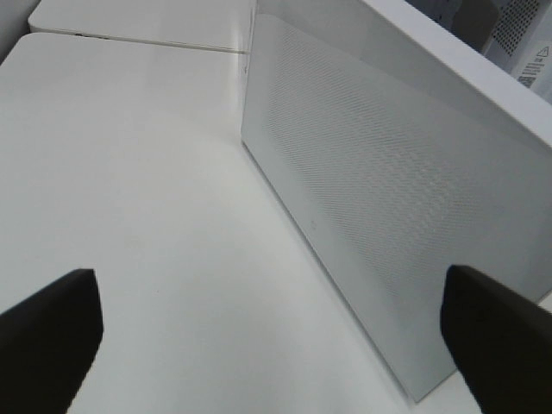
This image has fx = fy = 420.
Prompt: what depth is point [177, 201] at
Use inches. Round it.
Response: 18 inches

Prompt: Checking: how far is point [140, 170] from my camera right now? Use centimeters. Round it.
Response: 49 centimeters

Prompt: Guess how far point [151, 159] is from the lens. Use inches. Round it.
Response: 20 inches

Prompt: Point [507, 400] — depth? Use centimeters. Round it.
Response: 9 centimeters

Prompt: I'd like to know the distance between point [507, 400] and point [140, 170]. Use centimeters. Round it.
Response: 45 centimeters

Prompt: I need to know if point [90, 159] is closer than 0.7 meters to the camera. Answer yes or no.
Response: yes

